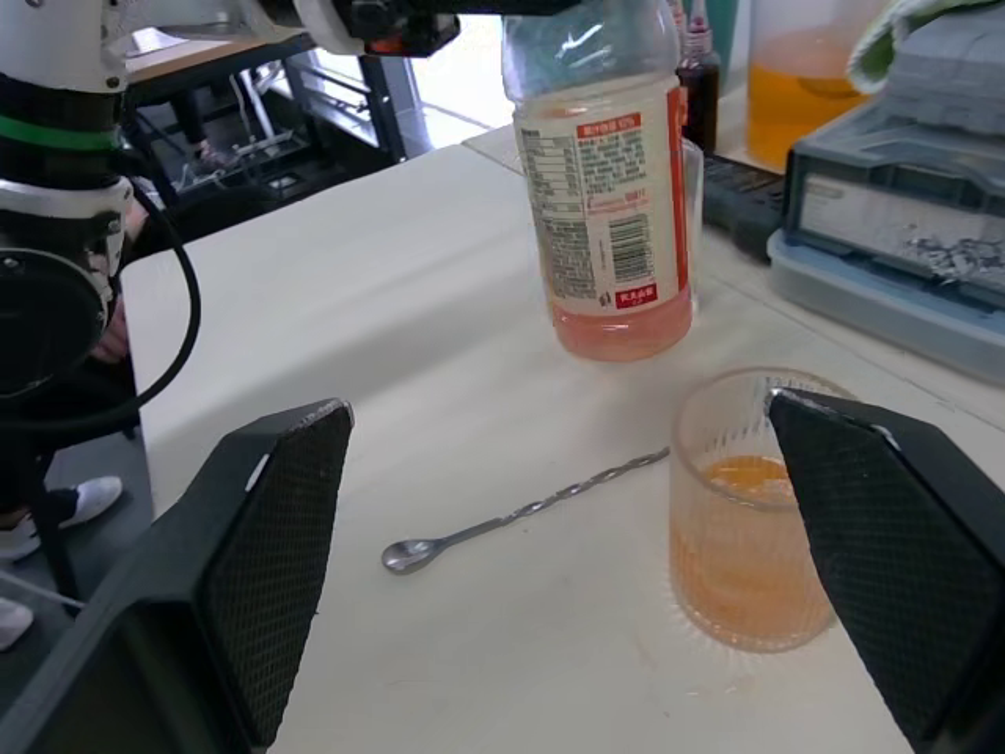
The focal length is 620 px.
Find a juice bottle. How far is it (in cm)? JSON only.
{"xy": [594, 195], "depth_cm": 29.9}
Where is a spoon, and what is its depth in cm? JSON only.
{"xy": [410, 556], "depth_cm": 29.6}
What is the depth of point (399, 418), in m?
0.372
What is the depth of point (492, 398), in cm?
37.6
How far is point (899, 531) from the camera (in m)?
0.070
